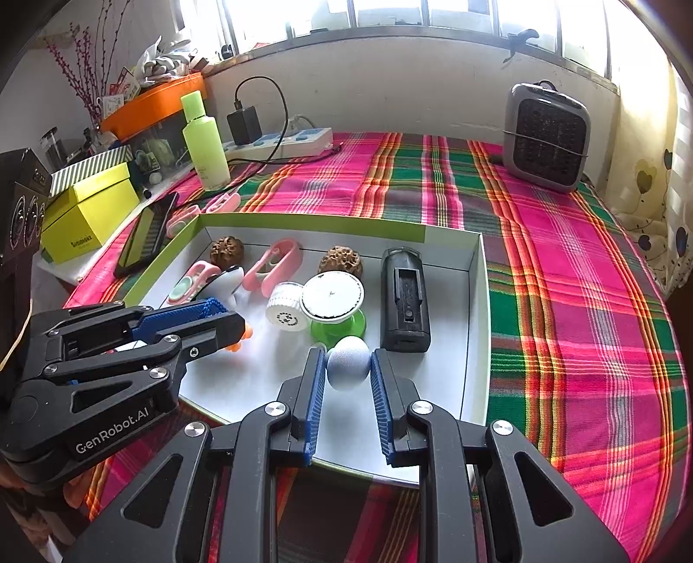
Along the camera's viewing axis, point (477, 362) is 0.115 metres out.
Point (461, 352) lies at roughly 0.139 metres from the camera.
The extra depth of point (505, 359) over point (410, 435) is 0.063 metres.
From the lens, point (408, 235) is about 0.173 metres away.
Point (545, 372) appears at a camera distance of 0.119 metres.
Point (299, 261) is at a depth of 0.198 metres.
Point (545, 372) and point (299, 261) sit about 0.185 metres from each other.
